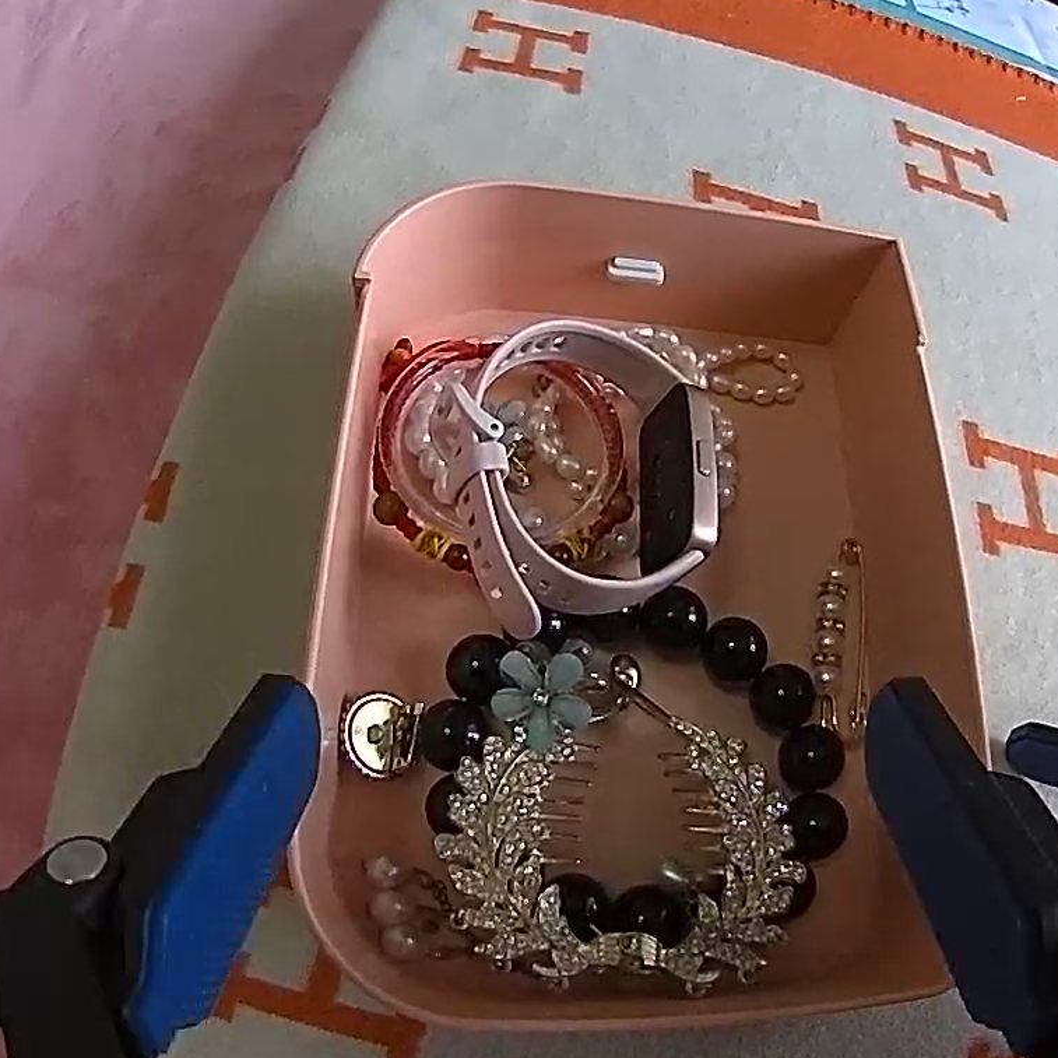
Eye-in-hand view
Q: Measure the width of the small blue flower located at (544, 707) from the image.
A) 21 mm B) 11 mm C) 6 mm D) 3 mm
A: A) 21 mm
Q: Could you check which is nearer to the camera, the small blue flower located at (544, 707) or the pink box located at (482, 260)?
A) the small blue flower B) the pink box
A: A) the small blue flower
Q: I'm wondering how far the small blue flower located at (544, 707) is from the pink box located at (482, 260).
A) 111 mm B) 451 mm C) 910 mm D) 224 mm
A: A) 111 mm
